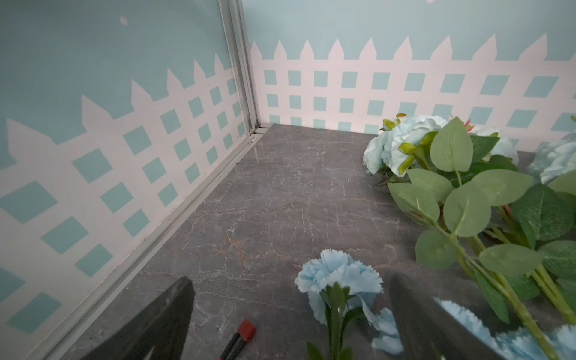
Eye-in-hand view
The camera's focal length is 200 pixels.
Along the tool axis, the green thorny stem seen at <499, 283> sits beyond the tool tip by 3.5 cm.
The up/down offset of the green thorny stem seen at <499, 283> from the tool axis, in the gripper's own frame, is 4.4 cm down.
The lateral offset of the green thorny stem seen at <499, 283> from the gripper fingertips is 15.2 cm right.
